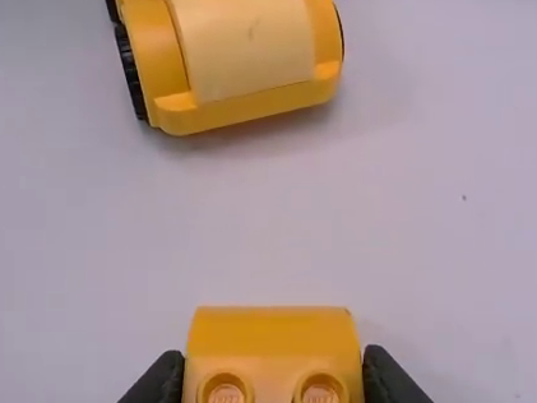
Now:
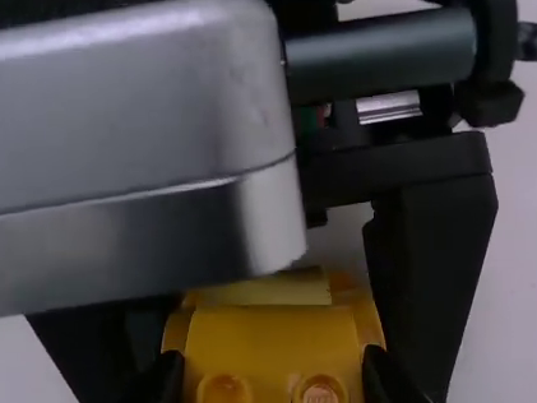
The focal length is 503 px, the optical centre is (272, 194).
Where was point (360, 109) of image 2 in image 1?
out of view
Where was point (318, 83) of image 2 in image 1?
moved
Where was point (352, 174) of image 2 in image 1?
out of view
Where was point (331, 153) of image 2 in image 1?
out of view
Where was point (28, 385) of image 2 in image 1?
out of view
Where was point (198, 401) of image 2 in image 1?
moved
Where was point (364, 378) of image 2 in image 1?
on the gripper
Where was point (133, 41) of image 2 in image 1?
out of view
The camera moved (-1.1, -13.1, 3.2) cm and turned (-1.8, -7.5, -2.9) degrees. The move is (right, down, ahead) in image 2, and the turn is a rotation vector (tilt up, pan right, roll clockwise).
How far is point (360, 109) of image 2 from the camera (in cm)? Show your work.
Match in image 1: out of view, so can't triangulate
Depth: about 10.7 cm
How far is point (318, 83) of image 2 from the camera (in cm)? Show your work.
Match in image 1: it moved, so can't triangulate
Depth: about 7.2 cm
